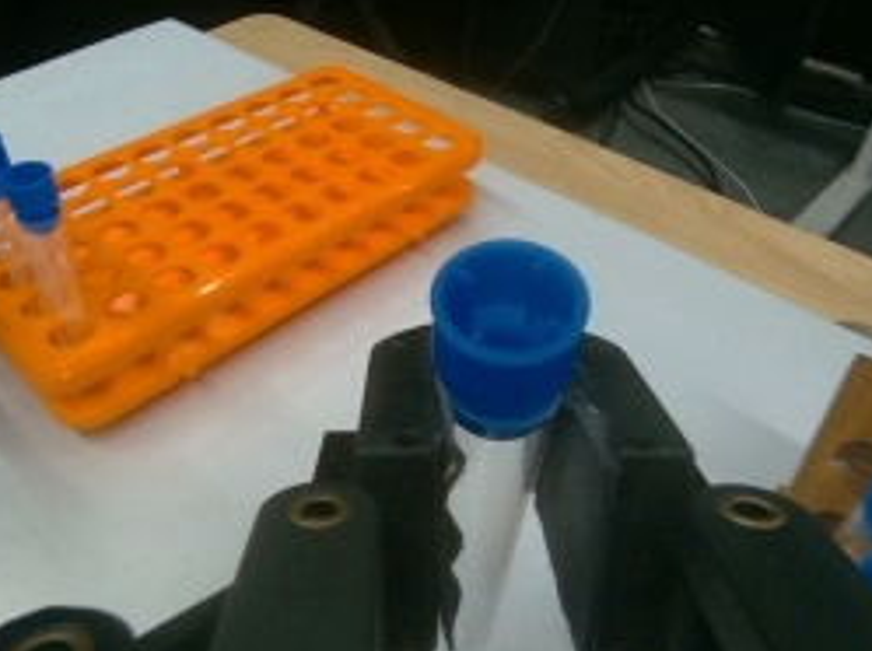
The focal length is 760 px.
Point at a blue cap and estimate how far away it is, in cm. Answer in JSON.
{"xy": [513, 302], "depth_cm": 8.0}
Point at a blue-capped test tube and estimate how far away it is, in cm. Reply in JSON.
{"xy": [26, 183], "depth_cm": 24.5}
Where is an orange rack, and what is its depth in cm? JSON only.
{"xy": [253, 204], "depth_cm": 34.6}
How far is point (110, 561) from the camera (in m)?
0.27
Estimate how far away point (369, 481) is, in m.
0.08
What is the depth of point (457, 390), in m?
0.08
